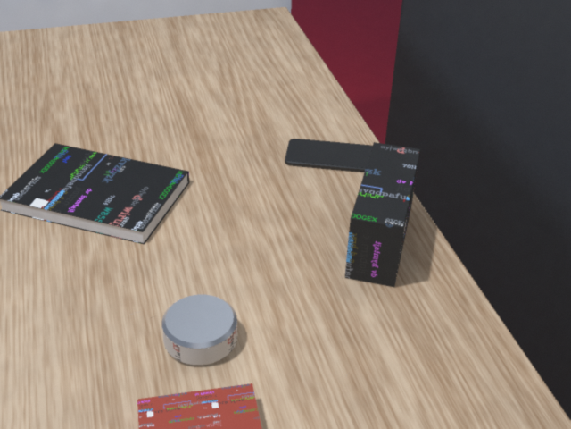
Taking depth into account, the book seen at (96, 192) and the phone seen at (327, 155) are 353mm apart.
Measured from the camera, the surface at (387, 414) is 827mm away.
Looking through the camera, the can seen at (200, 329) is about 869mm away.
